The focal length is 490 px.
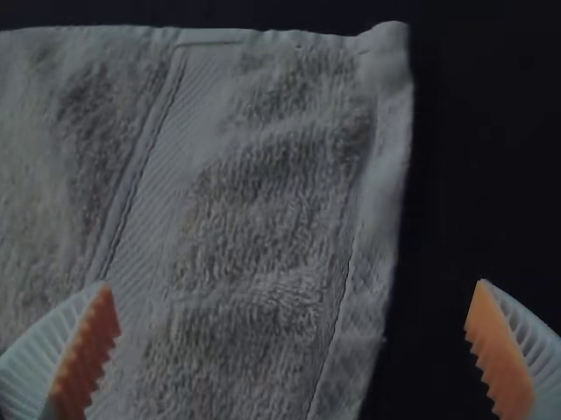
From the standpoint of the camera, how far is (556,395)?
0.081 meters

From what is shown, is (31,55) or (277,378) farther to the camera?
(31,55)

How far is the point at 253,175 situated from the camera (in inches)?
5.86

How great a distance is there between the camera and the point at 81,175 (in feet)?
0.492

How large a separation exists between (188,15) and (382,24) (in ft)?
0.266

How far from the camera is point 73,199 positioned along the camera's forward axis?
0.482ft

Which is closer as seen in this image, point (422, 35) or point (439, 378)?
point (439, 378)

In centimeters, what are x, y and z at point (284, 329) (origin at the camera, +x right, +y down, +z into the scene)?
(-0.1, 3.0, 13.0)

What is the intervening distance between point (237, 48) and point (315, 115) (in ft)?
0.145

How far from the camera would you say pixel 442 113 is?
15.4 cm

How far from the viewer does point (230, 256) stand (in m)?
0.139

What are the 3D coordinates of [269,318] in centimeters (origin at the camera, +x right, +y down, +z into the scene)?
(-0.5, 2.7, 13.2)

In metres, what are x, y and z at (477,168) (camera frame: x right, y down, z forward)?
(0.061, -0.017, 0.145)

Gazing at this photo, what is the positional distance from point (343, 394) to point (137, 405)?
0.059 metres

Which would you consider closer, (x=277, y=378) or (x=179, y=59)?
(x=277, y=378)

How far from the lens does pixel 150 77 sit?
0.170 metres

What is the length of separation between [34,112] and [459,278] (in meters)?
0.163

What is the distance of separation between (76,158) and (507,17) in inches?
7.15

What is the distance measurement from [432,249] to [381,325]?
2.8cm

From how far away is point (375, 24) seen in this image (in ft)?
0.560

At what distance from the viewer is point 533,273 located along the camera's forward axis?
0.426ft
